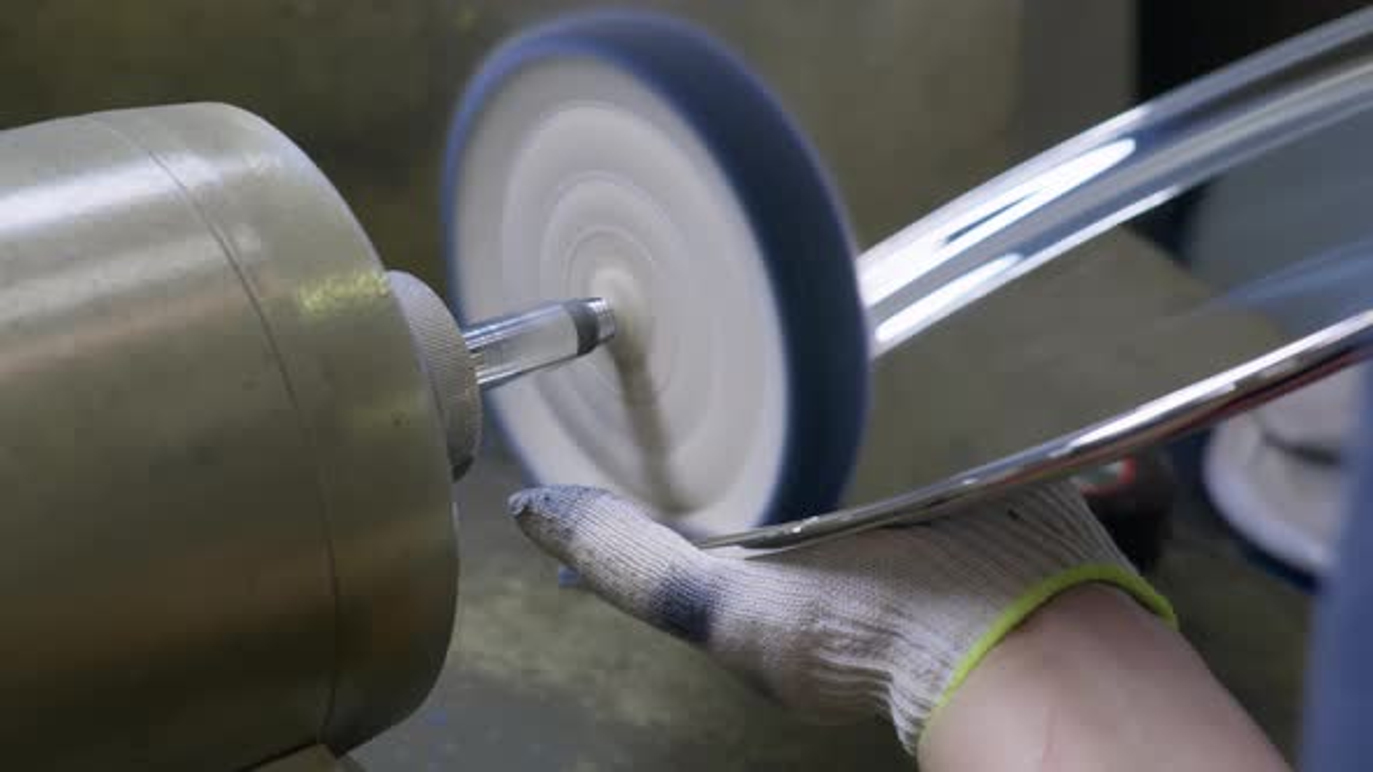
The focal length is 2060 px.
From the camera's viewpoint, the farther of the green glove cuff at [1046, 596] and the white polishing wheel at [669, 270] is the white polishing wheel.
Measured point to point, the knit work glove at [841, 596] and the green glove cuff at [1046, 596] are 5.6 cm apart.
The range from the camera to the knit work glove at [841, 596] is 56.6 cm.
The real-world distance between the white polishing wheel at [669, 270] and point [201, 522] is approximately 21.9 cm.
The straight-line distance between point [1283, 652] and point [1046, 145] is 22.4 cm.
